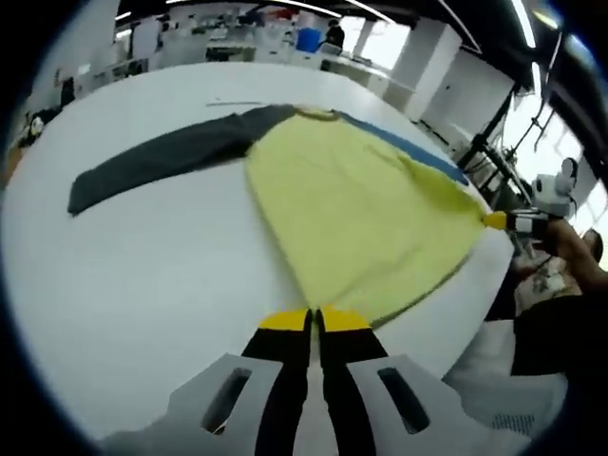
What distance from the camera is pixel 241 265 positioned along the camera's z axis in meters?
0.167

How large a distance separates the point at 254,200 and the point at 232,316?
0.405ft

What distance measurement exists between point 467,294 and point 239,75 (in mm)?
820

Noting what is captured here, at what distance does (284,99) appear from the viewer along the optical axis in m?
0.429

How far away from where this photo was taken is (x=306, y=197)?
23.4 cm

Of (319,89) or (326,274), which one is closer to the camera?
(326,274)

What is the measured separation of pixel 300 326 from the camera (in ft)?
0.293

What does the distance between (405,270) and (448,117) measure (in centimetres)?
507.7

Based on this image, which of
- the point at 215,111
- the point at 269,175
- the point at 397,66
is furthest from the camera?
the point at 397,66

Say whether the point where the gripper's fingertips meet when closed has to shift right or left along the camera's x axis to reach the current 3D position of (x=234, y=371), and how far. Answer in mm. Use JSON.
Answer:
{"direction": "left", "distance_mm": 25}

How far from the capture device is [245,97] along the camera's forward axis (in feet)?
1.275

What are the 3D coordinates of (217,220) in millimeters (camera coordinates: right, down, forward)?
(-95, -3, 185)

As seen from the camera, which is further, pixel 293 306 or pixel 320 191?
pixel 320 191

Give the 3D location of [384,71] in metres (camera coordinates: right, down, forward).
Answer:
(1.771, -3.742, 3.701)

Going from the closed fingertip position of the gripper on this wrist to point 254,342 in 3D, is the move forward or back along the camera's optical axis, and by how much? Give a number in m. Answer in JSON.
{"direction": "back", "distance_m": 0.049}

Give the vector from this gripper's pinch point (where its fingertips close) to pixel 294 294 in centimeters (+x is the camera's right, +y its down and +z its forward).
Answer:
(-1.3, 0.9, 4.0)

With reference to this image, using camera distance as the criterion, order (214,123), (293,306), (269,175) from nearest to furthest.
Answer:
(293,306)
(269,175)
(214,123)

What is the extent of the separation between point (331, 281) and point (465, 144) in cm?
218.0

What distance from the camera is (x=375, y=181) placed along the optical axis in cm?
29.6

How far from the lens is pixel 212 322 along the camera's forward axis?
0.130 m

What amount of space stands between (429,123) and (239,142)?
5.221 m

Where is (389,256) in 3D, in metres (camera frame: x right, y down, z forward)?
(0.079, 0.034, 0.195)

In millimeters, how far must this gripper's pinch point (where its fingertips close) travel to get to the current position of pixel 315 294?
30

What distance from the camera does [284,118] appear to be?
345mm

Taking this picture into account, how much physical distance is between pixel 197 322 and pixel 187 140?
0.827ft

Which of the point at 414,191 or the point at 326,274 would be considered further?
the point at 414,191

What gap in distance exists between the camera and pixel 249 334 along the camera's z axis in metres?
0.134
